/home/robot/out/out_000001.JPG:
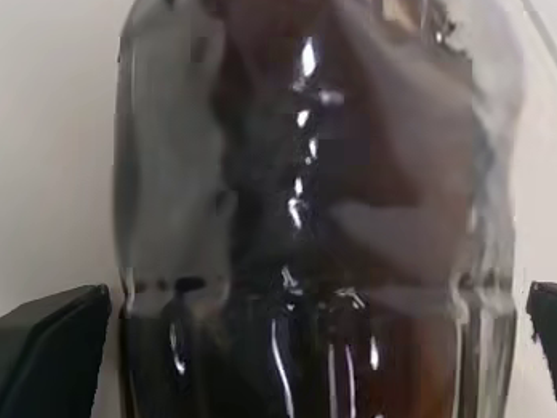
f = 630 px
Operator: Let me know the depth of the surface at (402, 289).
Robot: 0.077 m
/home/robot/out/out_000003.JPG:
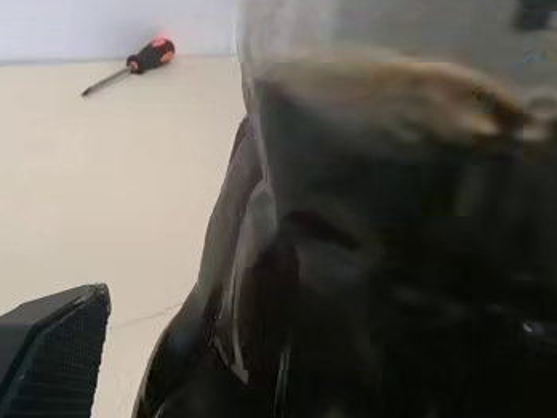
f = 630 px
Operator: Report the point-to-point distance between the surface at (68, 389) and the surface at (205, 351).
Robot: 0.019 m
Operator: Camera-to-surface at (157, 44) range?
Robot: 0.687 m
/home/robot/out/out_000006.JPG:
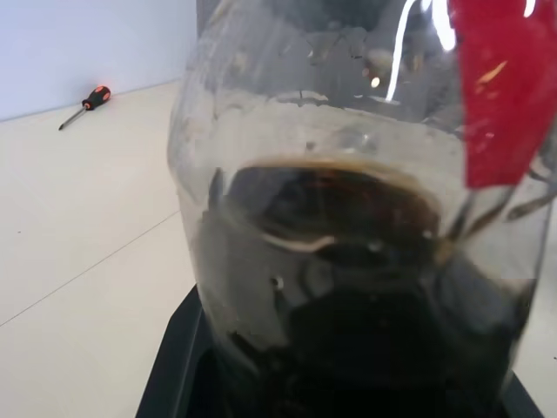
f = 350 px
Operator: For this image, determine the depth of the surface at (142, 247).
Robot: 0.308 m
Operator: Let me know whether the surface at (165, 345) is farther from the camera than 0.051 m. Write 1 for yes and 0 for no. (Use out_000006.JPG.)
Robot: 1
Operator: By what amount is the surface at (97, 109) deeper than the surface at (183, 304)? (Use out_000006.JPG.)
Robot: 0.505 m
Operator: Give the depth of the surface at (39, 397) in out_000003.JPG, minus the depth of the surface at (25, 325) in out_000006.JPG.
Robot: -0.168 m
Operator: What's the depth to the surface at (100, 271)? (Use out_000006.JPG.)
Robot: 0.285 m
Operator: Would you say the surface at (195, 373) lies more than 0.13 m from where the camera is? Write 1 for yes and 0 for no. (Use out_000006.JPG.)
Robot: 0
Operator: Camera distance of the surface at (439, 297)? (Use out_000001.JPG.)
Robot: 0.081 m
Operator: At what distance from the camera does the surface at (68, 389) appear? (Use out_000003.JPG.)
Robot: 0.080 m
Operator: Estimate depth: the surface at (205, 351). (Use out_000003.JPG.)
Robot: 0.089 m
